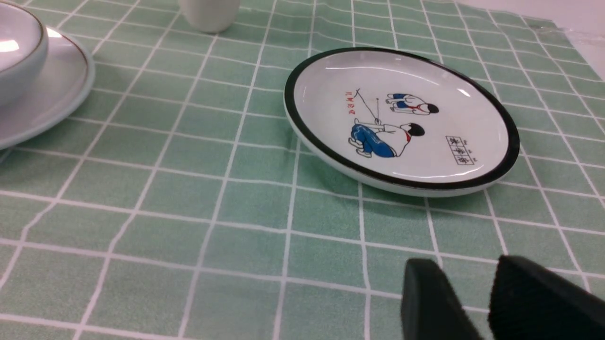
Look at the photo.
- the surface at (87, 34) depth from viewpoint: 16.0 inches
- distance between the surface at (87, 34) and the surface at (314, 310): 13.5 inches
- which farther the surface at (163, 250) vs the surface at (458, 160): the surface at (458, 160)
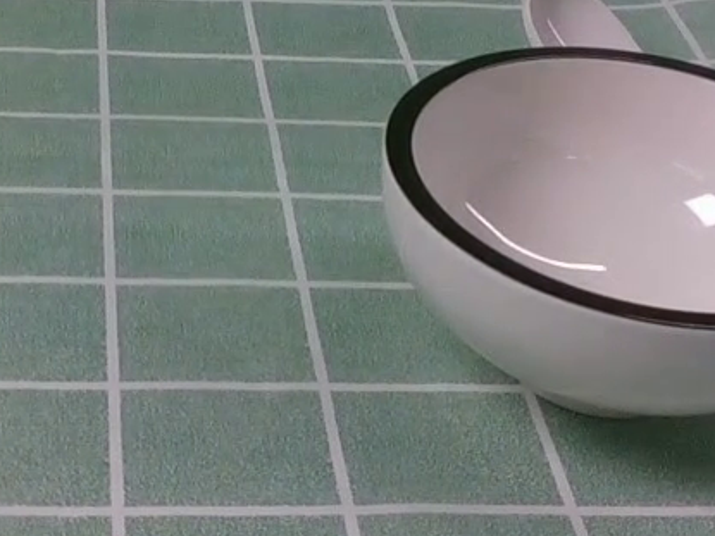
- the surface at (560, 486) depth from viewpoint: 13.2 inches
- distance between the surface at (118, 95) and the surface at (43, 236): 2.9 inches
- which farther the surface at (460, 328) vs the surface at (118, 95): the surface at (118, 95)
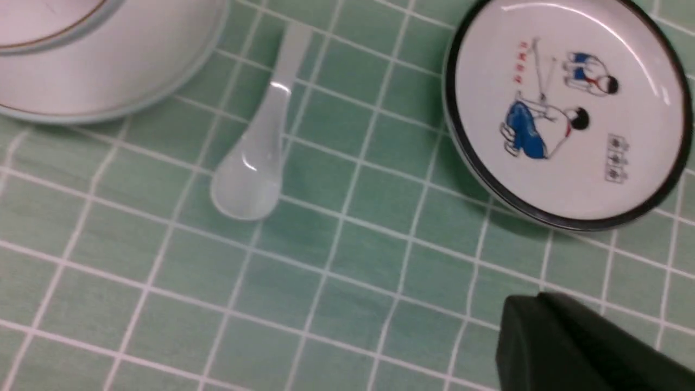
- the surface at (7, 142) depth from viewpoint: 11.3 inches
- distance between the surface at (190, 74) and the surface at (452, 124): 6.6 inches
